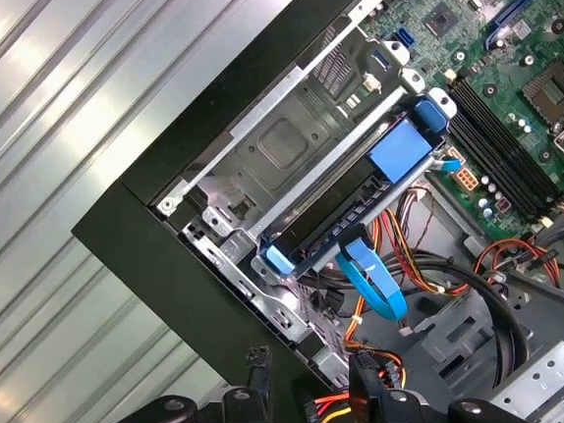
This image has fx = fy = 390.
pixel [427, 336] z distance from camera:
31.0 cm
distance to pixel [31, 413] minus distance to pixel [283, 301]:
18.1 cm
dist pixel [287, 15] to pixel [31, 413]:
43.0 cm
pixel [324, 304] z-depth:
30.6 cm
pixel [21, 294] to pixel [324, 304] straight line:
28.7 cm
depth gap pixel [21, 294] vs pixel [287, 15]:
19.0 cm
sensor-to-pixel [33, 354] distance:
36.8 cm
